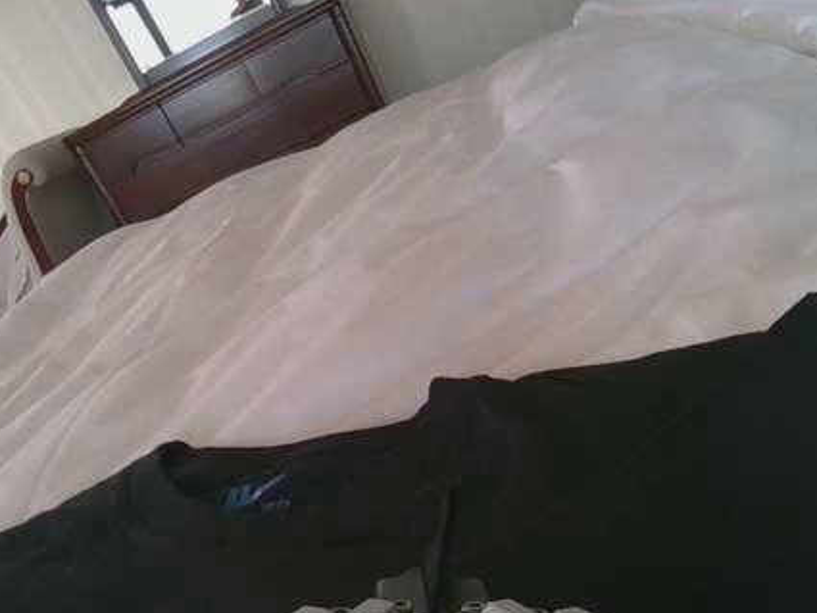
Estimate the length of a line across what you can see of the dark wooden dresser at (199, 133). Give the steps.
Real size ≈ 111.3 cm
Edge pixels: (100, 188), (358, 47)
Size in the image = √((358 − 100)² + (188 − 47)²) = 294 px
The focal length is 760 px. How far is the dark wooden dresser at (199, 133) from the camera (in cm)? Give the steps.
Depth = focal length × real size / size in the image = 760 × 111.3 / 294 = 287.7 cm
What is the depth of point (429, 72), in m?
3.092
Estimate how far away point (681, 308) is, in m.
0.344
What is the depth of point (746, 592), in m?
0.203
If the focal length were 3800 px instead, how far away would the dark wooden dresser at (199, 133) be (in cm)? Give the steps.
Depth = focal length × real size / size in the image = 3800 × 111.3 / 294 = 1438.6 cm
